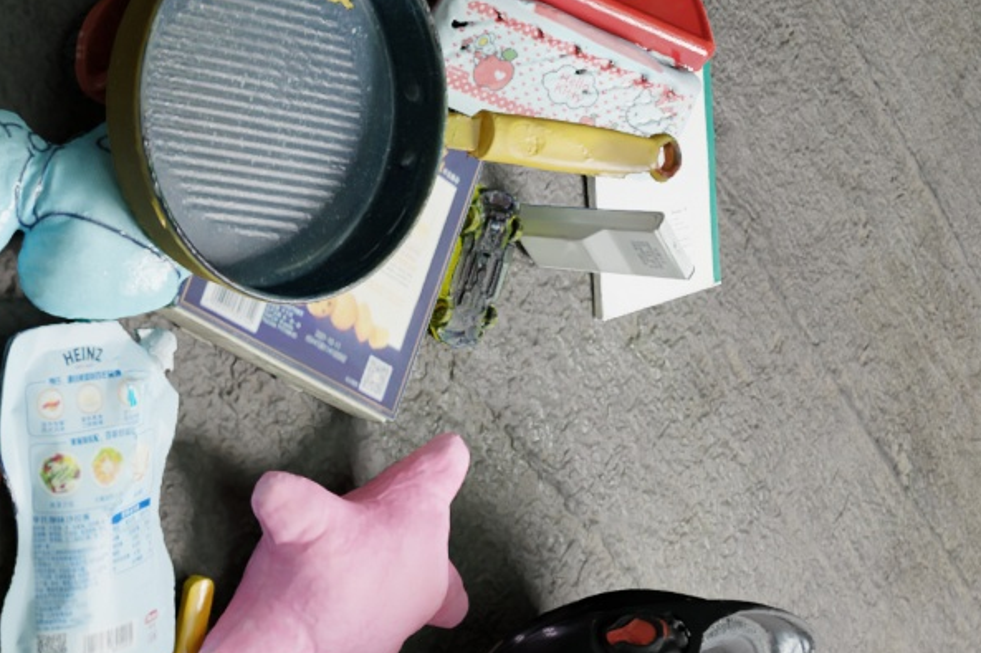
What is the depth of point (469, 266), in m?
0.944
